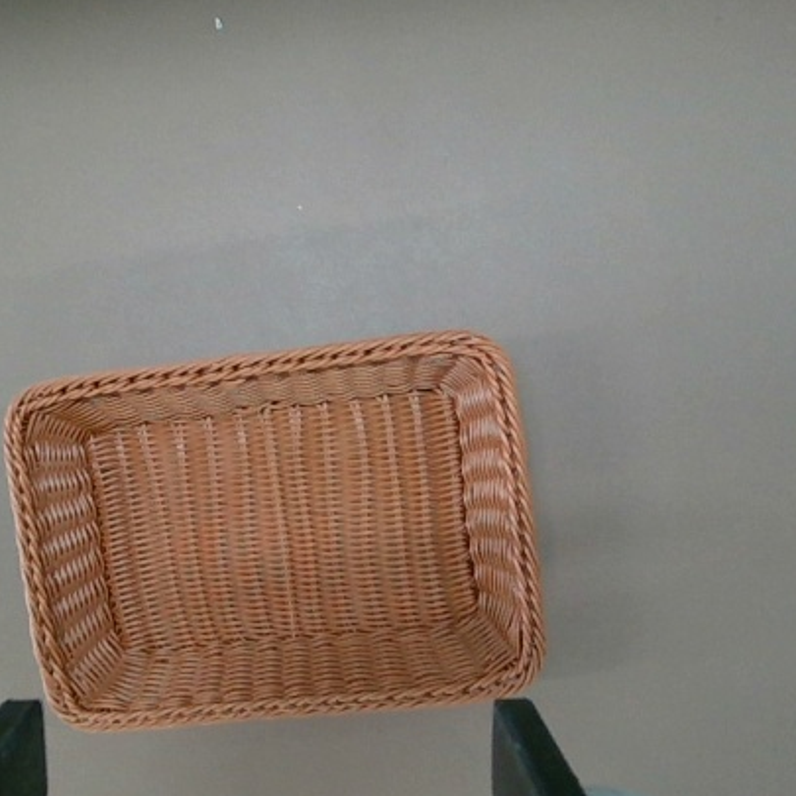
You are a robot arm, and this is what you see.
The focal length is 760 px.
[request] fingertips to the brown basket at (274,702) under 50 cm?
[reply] yes
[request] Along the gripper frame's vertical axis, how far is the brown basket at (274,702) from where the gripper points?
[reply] down 14.5 cm
